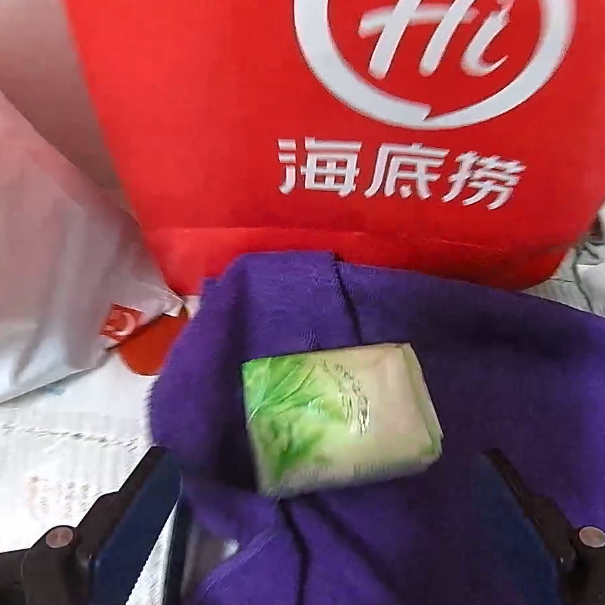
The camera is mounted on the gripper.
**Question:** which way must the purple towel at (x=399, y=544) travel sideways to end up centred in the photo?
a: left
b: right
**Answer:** a

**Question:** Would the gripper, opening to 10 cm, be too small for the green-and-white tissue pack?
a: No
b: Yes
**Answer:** a

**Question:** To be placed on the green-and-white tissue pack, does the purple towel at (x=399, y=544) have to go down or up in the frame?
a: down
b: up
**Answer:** b

